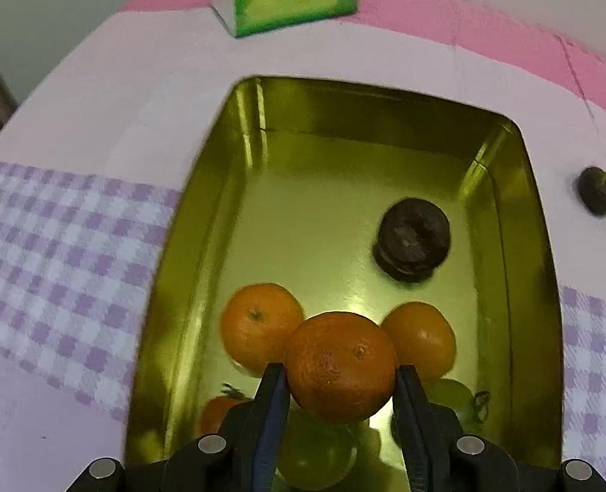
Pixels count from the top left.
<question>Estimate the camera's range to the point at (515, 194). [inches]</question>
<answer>7.5in</answer>
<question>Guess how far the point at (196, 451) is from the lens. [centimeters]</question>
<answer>7.2cm</answer>
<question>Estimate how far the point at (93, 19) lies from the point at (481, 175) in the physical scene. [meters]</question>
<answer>0.724m</answer>
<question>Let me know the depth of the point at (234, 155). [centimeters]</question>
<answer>22.5cm</answer>
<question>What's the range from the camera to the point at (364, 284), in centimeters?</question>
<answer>19.5cm</answer>
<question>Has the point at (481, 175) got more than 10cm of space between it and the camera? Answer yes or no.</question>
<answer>yes</answer>
